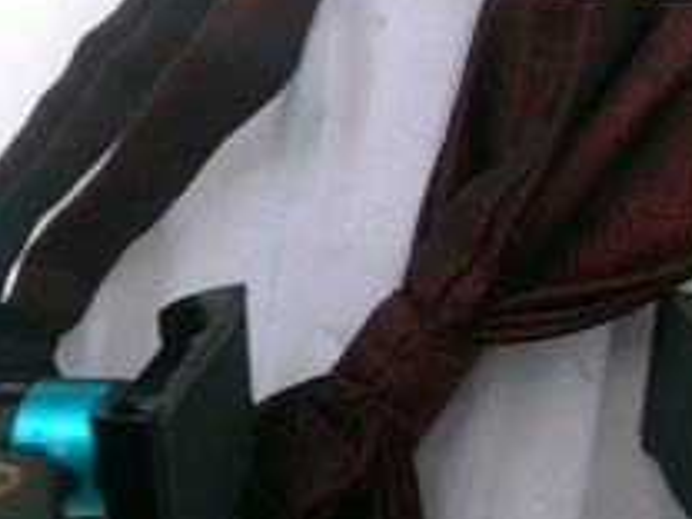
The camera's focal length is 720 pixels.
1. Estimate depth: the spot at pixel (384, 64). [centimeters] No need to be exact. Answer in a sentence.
Looking through the camera, the spot at pixel (384, 64) is about 12 centimeters away.
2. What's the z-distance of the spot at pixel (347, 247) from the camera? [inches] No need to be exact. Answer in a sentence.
The spot at pixel (347, 247) sits 5 inches from the camera.
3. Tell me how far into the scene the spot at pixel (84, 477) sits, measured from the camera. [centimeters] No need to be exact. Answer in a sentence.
The camera sees the spot at pixel (84, 477) at a depth of 7 centimeters.
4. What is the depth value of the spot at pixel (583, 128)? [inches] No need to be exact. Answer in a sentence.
The depth of the spot at pixel (583, 128) is 3 inches.
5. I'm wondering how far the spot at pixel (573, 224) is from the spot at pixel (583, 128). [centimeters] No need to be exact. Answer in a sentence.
The distance from the spot at pixel (583, 128) to the spot at pixel (573, 224) is 1 centimeter.
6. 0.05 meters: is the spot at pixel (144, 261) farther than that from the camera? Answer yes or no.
Yes.
